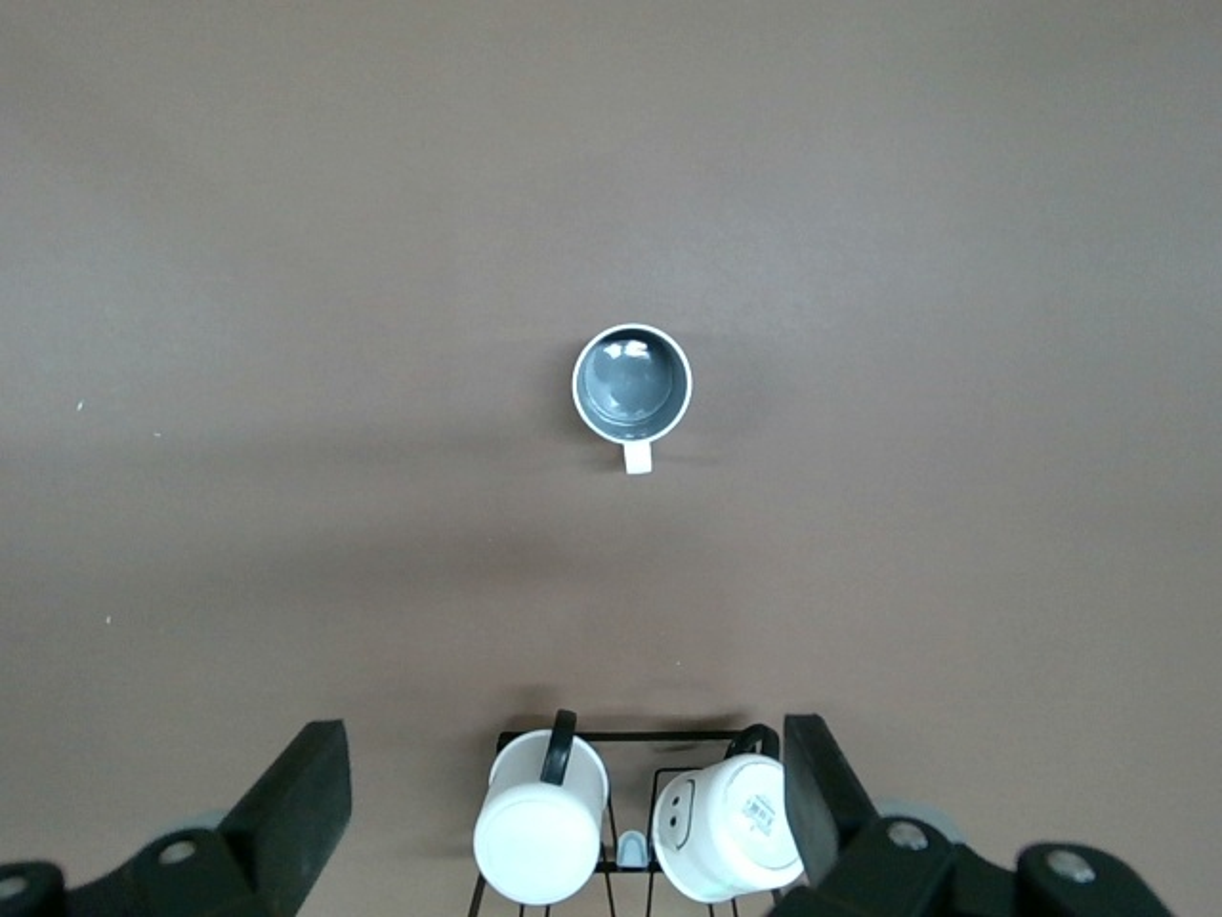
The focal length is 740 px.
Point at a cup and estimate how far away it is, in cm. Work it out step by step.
Pixel: (631, 373)
Endpoints: (577, 362), (678, 421)
Span in the image = √((678 - 577)² + (421 - 362)²) = 117 px
Physical span ≈ 9.5 cm
Depth = focal length · physical span / span in the image = 740 · 9.5 / 117 = 60.1 cm
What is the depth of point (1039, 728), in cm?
65.5
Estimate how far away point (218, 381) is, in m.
0.610
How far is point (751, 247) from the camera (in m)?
0.591
